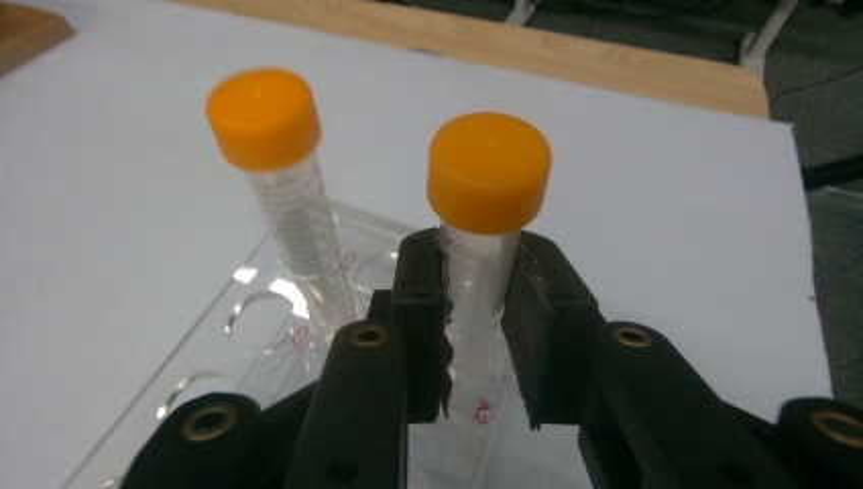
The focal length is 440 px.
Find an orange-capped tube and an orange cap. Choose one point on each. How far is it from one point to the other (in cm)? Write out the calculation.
Orange-capped tube: at (261, 113), depth: about 8.4 cm
Orange cap: at (489, 155), depth: about 6.1 cm
Offset across the image: about 4.2 cm
Depth offset = 8.4 - 6.1 = 2.3 cm
Distance = sqrt(offset across the image^2 + depth offset^2) = sqrt(4.2^2 + 2.3^2) = 4.8 cm
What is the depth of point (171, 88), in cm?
29.5
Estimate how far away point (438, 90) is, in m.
0.29
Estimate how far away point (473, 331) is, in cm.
9.6
